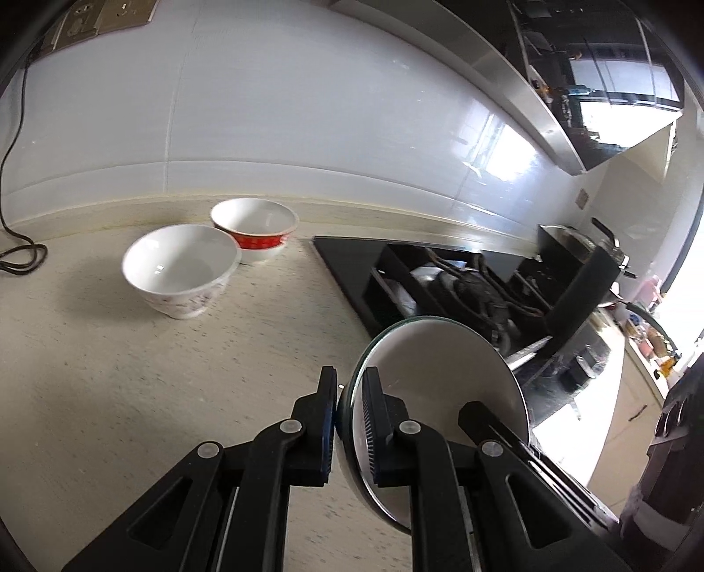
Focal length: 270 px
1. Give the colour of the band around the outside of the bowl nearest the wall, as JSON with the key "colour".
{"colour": "red"}
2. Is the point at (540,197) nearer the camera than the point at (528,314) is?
no
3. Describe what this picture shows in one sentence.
A black two-fingered gripper holds a bowl by its rim over a speckled kitchen counter, with two more bowls by the tiled wall and a black gas stove to the right.
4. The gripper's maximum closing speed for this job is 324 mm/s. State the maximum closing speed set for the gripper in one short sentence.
The maximum closing speed is 324 mm/s.
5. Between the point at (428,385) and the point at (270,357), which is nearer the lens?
point at (428,385)
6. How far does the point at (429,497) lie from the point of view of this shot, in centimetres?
5.1
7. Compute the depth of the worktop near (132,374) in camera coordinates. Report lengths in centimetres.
16.6
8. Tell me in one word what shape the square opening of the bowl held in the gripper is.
Round
